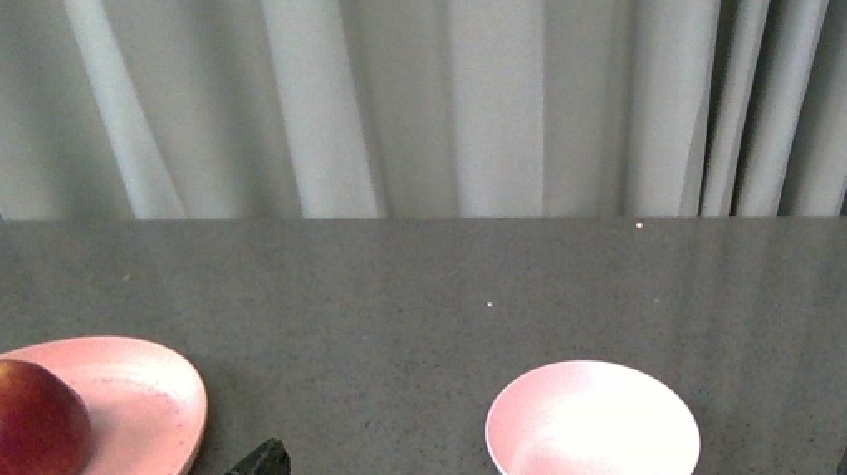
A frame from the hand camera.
Q: Suppose a toy car drives from the apple at (x=34, y=422) straight to the photo's right side. Does it have to cross the middle of the photo?
A: Yes.
Q: Ignoring the half of the frame that the bowl at (x=592, y=442) is missing from, which half remains to look at, right or left?
A: Right.
Q: If this image were spun half a turn, would the gripper appear right of the apple at (x=34, y=422)?
A: No.
Q: If the bowl at (x=592, y=442) gets towed away from the middle of the image, which side goes first, right or left?
A: Right.
